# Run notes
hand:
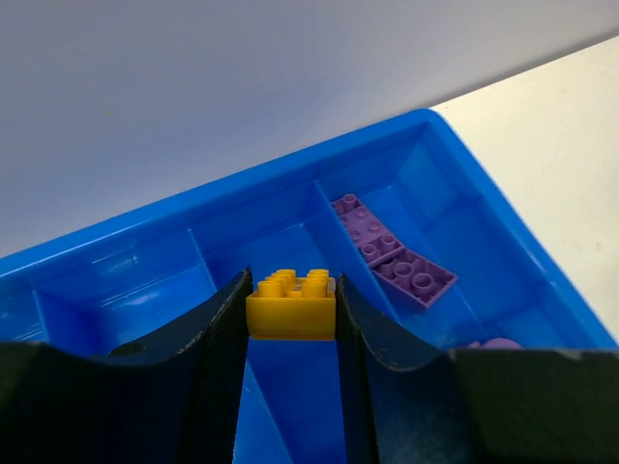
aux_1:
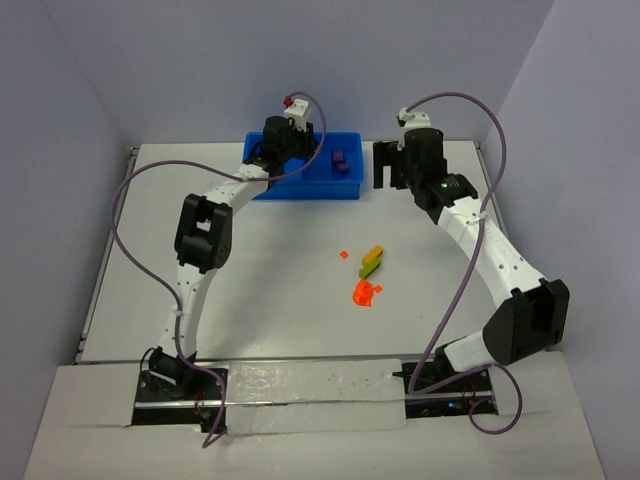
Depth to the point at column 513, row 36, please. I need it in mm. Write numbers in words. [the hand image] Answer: three hundred thirty-seven millimetres
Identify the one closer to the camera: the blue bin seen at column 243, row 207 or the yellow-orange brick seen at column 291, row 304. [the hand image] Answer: the yellow-orange brick
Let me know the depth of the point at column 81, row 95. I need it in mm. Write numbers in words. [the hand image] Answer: one hundred seventy-eight millimetres
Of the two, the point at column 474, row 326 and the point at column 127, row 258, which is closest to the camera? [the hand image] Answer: the point at column 127, row 258
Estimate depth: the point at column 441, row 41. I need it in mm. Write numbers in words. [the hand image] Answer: two hundred eighty-seven millimetres
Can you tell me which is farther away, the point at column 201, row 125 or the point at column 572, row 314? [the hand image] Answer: the point at column 201, row 125
